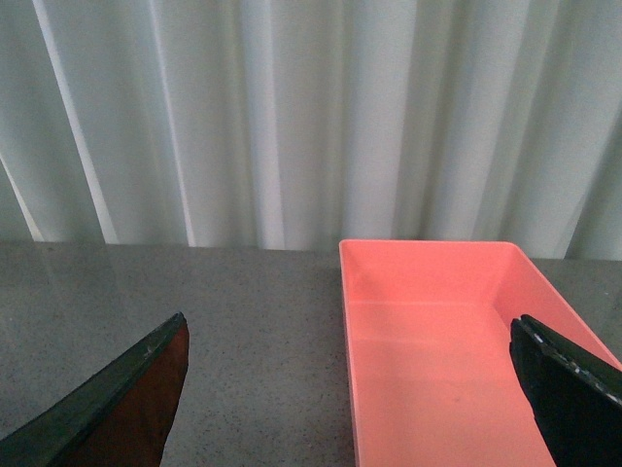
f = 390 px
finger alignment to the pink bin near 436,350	150 millimetres to the right; 298 millimetres down
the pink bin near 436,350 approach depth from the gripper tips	277 millimetres
